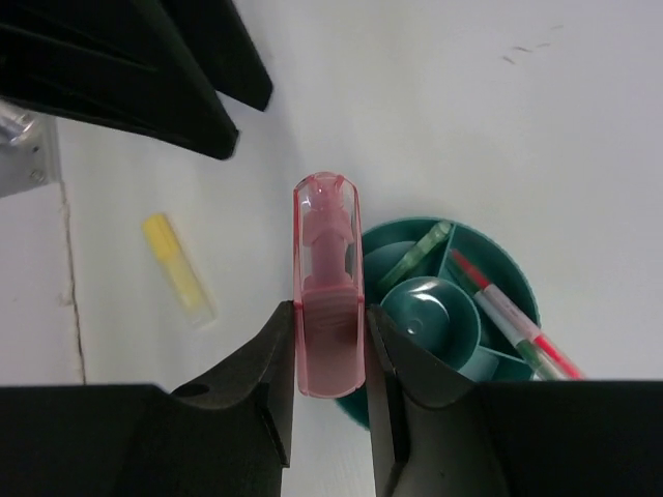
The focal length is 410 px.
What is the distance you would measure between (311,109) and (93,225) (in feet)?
0.80

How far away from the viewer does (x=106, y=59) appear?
0.417 feet

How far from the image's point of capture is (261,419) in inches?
2.65

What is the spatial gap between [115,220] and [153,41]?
32.4 centimetres

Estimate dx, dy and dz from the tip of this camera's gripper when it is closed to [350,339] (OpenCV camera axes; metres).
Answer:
(0.007, 0.008, -0.006)

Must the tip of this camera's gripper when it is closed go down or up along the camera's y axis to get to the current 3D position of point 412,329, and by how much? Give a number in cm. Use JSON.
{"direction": "down", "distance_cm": 2.8}

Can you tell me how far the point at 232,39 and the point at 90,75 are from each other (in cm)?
6.4

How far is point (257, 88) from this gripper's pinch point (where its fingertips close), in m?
0.11

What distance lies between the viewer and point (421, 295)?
10.17 inches

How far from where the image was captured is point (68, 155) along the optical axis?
1.374ft

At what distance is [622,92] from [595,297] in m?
0.19

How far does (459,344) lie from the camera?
0.25 metres

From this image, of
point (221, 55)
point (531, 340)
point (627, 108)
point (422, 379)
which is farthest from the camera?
point (627, 108)

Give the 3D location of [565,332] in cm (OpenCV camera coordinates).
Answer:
(19.1, 6.7, 34.1)

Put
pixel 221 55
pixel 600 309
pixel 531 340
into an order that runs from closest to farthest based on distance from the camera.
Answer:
pixel 221 55 < pixel 531 340 < pixel 600 309

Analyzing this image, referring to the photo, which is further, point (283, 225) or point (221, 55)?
point (283, 225)

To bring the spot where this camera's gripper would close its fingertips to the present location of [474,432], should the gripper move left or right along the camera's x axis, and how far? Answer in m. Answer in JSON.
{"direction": "right", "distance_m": 0.016}

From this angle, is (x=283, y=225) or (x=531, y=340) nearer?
(x=531, y=340)

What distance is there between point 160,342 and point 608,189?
1.406 feet

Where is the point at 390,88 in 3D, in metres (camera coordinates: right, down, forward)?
(0.050, -0.161, 0.396)

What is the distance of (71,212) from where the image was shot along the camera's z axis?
40.7cm

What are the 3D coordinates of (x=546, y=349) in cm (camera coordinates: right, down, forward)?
(12.4, 5.7, 24.2)

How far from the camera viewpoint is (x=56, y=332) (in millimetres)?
381

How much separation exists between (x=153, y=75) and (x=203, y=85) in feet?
0.05

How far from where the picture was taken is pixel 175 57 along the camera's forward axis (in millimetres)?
127

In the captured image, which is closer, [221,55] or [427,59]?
[221,55]

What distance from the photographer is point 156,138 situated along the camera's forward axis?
146 millimetres
